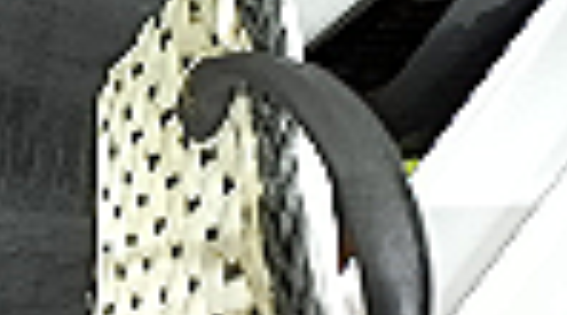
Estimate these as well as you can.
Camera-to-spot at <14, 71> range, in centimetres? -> approximately 65.4cm
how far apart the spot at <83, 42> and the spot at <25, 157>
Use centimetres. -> approximately 18.0cm
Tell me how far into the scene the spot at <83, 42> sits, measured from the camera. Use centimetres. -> approximately 71.1cm
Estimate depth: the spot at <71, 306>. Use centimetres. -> approximately 67.4cm
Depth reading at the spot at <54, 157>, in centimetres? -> approximately 67.6cm
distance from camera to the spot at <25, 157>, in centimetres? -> approximately 65.5cm
